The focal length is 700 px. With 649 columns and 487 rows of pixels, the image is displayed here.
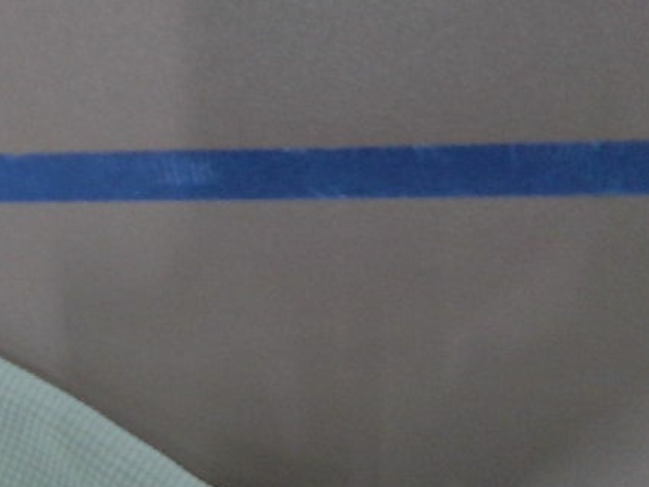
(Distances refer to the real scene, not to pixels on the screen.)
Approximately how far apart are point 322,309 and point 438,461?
0.041m

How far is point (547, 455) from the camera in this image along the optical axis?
0.148 meters

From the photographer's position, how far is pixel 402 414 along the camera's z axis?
0.488 ft

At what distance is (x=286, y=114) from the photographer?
0.138 meters

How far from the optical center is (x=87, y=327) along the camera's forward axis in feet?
0.490

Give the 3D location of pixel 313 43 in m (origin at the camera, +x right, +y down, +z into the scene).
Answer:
(-0.002, -0.038, 0.136)

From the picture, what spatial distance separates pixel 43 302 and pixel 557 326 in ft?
0.353

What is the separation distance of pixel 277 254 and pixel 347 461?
4.8 cm

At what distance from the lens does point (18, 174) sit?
14.4cm

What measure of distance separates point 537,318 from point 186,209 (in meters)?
0.074

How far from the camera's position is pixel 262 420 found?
5.95 inches

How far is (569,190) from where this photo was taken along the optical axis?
0.138 metres

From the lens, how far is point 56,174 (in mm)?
143

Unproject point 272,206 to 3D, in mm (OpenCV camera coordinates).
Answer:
(-10, -7, 142)

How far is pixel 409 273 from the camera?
0.143 m

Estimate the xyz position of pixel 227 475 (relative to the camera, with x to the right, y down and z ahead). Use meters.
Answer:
(-0.022, 0.052, 0.154)

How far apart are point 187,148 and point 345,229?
0.117ft
